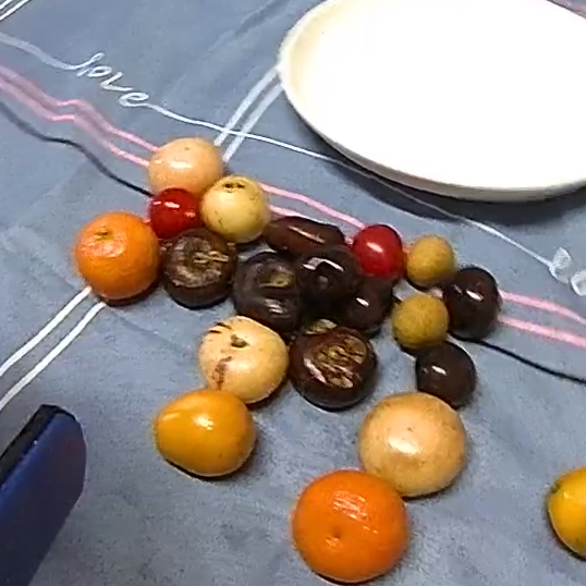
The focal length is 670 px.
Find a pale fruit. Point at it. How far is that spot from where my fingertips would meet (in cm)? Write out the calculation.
Where the fingertips would meet: pixel (368, 402), depth: about 12.9 cm
Pale fruit: pixel (412, 441), depth: about 26.1 cm
Ahead = object depth - fingertip depth = 26.1 - 12.9 = 13.2 cm
Right of the fingertips: about 1.9 cm
Down from the fingertips: about 5.4 cm
Distance = sqrt(ahead^2 + right^2 + down^2) = sqrt(13.2^2 + 1.9^2 + 5.4^2) = 14.4 cm
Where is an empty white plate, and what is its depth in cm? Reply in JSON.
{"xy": [469, 85], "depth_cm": 47.7}
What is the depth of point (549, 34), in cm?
50.4
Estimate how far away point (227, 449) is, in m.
0.26
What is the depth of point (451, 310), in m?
0.32
